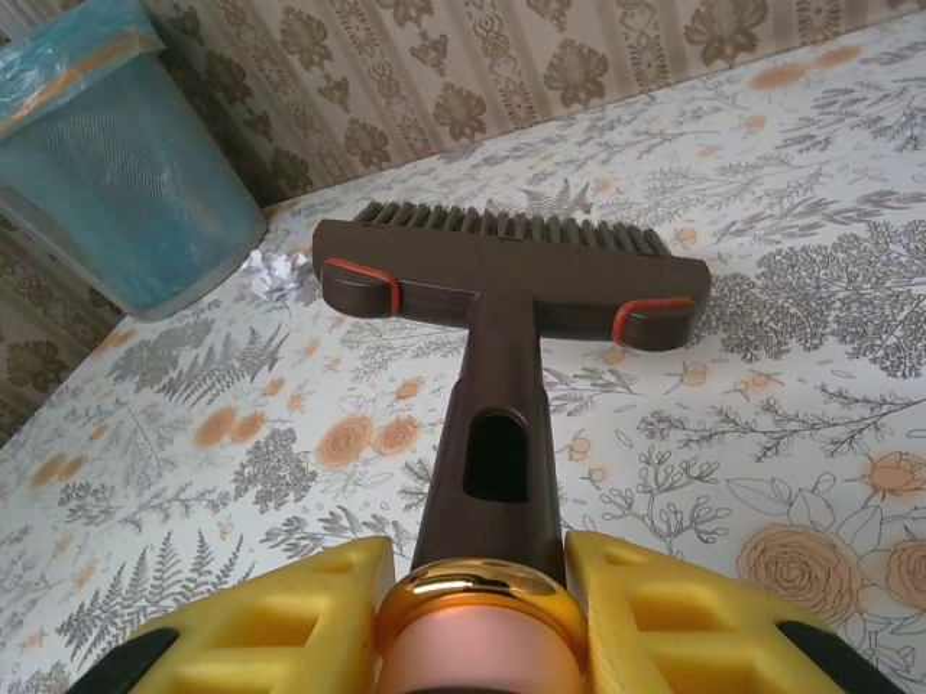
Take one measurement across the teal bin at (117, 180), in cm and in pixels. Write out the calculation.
Actual size ~ 21.3 cm
Edge pixels: (17, 220), (196, 117)
Size in the image = sqrt((196 - 17)**2 + (220 - 117)**2) = 207 px
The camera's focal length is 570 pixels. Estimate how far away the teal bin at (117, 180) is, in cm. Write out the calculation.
Depth = focal length * actual size / size in the image = 570 * 21.3 / 207 = 58.7 cm
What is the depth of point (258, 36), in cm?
65.9
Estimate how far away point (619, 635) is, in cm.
6.2
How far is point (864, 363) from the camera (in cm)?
24.9
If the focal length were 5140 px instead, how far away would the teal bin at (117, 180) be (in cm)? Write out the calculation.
Depth = focal length * actual size / size in the image = 5140 * 21.3 / 207 = 528.9 cm
